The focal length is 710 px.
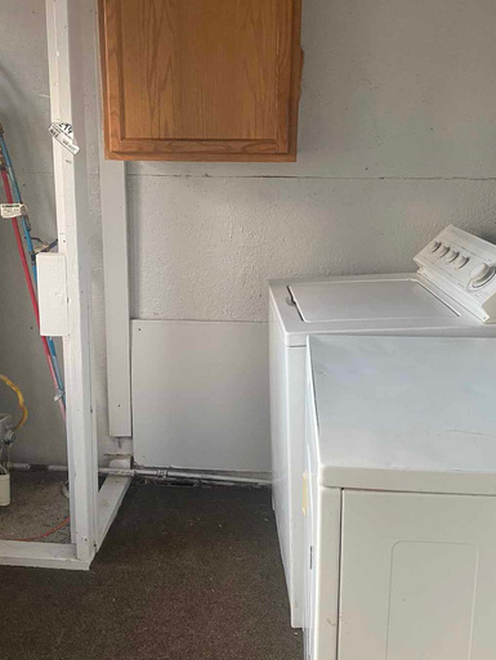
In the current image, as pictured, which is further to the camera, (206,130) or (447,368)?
(206,130)

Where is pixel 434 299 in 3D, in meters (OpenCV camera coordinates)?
(0.55, -0.09, 2.13)

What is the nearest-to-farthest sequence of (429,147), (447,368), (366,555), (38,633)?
(366,555), (447,368), (38,633), (429,147)

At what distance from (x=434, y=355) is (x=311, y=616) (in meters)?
0.61

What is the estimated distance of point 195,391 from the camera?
8.67 feet

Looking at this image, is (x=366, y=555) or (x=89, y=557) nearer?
(x=366, y=555)

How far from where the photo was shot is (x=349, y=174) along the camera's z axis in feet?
7.98

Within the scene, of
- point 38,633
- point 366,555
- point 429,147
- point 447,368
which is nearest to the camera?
point 366,555

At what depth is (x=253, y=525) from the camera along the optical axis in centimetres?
249

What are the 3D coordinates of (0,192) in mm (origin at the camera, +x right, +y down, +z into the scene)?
(-892, -498, 2514)

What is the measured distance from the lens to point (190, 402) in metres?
2.65

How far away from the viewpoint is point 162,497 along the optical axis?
8.70ft

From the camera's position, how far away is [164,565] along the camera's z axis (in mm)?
2262

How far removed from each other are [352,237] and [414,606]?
1.58 metres

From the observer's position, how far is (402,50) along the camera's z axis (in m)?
2.32

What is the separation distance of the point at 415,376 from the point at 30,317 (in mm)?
1660

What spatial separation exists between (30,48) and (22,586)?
1761 millimetres

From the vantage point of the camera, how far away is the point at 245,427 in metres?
2.66

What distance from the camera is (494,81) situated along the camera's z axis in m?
2.33

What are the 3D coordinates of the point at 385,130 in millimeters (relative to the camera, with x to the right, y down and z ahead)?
(457, -665, 2390)

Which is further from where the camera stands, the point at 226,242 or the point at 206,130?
the point at 226,242

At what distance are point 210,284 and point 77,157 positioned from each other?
2.49 feet

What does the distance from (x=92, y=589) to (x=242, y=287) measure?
1.11m
